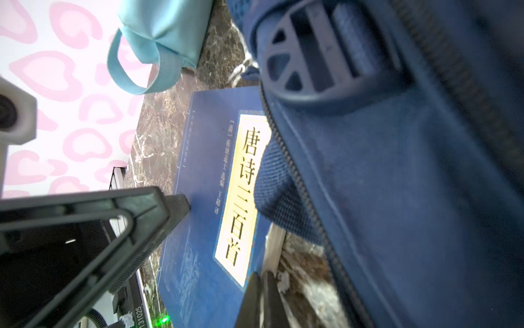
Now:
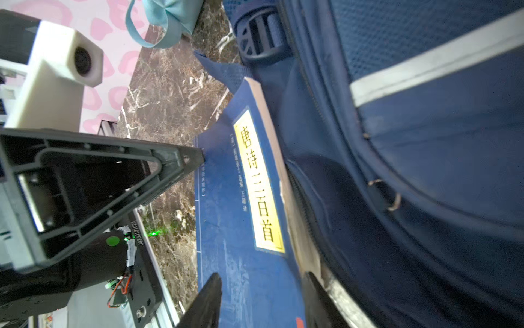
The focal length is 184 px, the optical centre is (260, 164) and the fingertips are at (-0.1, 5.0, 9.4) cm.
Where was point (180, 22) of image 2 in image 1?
[179, 54]
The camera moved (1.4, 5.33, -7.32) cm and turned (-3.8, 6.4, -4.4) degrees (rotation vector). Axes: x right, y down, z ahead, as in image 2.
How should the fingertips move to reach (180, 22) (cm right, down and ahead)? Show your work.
In image 1: (179, 54)
Lens distortion: small
With the camera's turn undone = (179, 54) rotated by (3.8, -6.4, 4.4) degrees = (159, 22)
Disparity in x = 159 - 180 = -21 px
Pixels from centre = 159 - 260 = -101 px
Depth = (focal length * move right - pixels from centre * move ahead) / disparity = (184 * 1.4 - (-101) * (-7.32)) / (-21) = (257.6 - 739.32) / (-21) = -481.72 / (-21) = 22.9 cm
Right of the camera ~ -9.9 cm
Down from the camera ~ -16.6 cm
Offset = (right, down, depth) - fingertips = (-9.9, -16.6, 22.9) - (-0.1, 5.0, 9.4) = (-9.8, -21.6, 13.5) cm
Between the fingers? no
